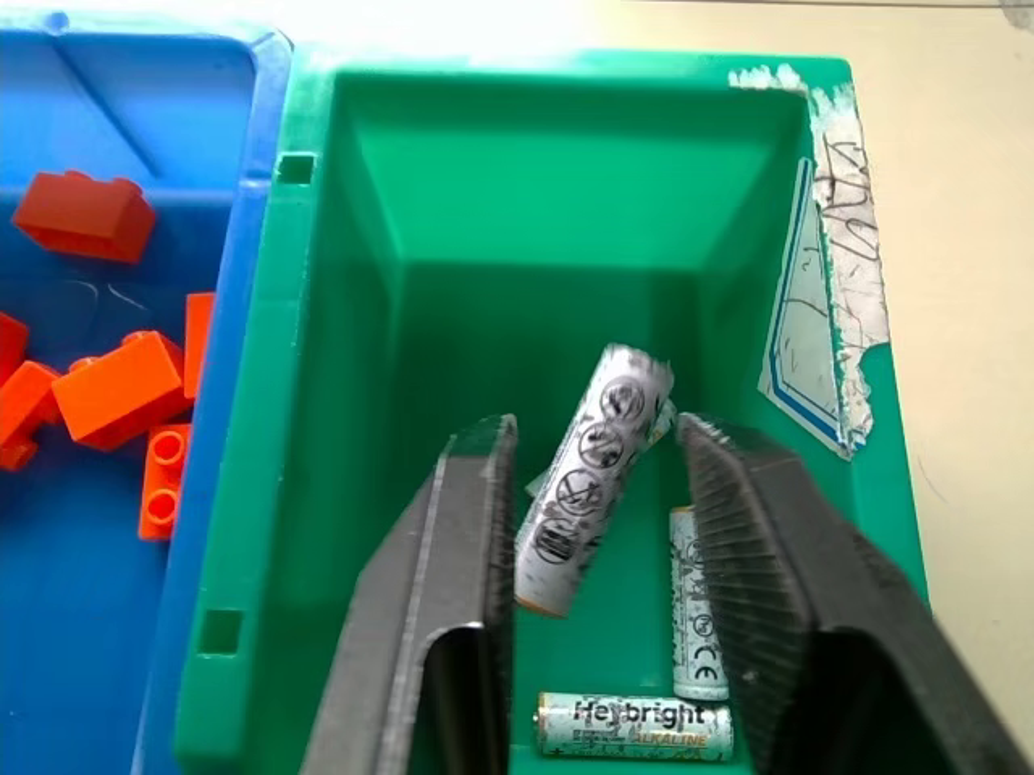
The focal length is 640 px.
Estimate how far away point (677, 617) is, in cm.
16.2
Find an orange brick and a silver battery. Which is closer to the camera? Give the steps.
Orange brick: at (113, 396), depth ≈ 17.9 cm
Silver battery: at (630, 386), depth ≈ 12.7 cm
Comparison: 12.7 < 17.9
Closer: silver battery
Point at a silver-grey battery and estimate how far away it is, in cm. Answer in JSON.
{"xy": [575, 725], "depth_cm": 14.7}
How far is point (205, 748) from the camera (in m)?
0.096
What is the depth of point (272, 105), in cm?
14.3
